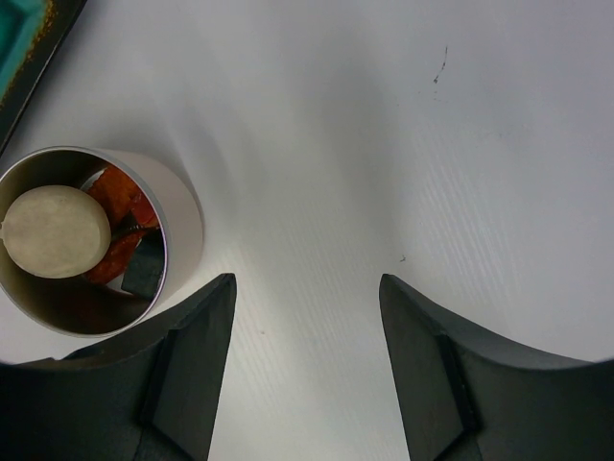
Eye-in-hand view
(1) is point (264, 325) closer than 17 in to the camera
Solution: yes
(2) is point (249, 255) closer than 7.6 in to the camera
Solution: no
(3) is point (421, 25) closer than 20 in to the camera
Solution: yes
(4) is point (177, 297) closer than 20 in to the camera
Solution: yes
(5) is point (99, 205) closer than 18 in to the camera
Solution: yes
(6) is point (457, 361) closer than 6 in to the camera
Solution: yes
